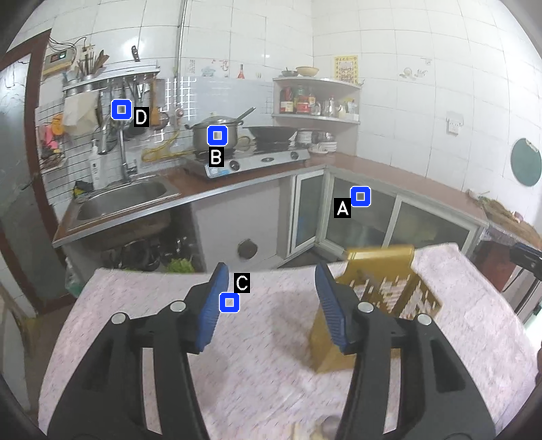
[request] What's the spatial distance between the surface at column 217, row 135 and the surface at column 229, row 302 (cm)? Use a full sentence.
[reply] The distance of the surface at column 217, row 135 from the surface at column 229, row 302 is about 84.9cm.
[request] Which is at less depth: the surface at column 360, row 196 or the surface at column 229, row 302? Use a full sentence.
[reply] In the comparison between the surface at column 360, row 196 and the surface at column 229, row 302, the closer to the camera is the surface at column 229, row 302.
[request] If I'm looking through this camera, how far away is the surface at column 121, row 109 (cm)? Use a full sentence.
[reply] Along the camera's viewing axis, the surface at column 121, row 109 is 80.8cm out.
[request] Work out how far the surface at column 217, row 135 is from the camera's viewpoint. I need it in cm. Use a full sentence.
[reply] From the lens, the surface at column 217, row 135 is about 96.2cm away.
